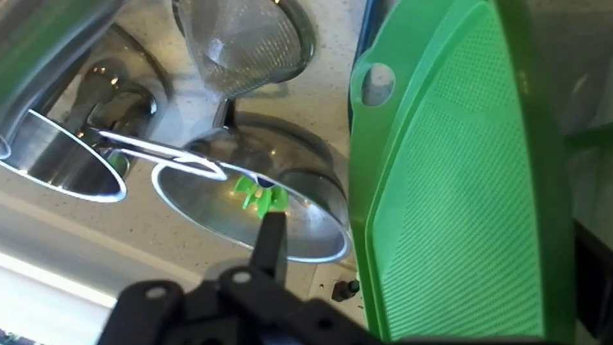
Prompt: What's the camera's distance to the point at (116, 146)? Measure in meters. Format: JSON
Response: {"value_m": 0.345}

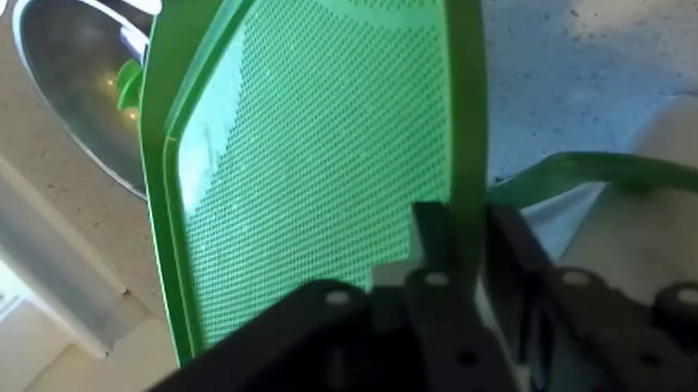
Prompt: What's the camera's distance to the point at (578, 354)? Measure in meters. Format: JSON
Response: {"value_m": 0.109}

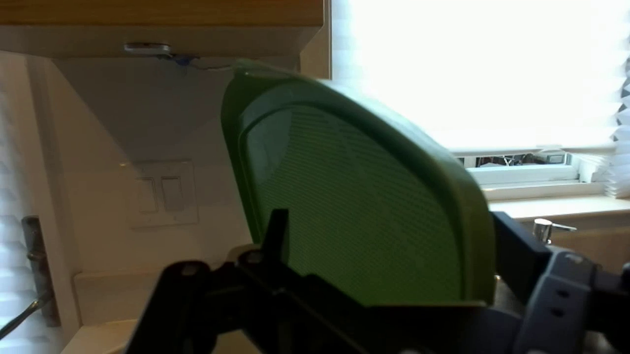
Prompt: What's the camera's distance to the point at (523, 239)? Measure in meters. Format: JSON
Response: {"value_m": 0.132}

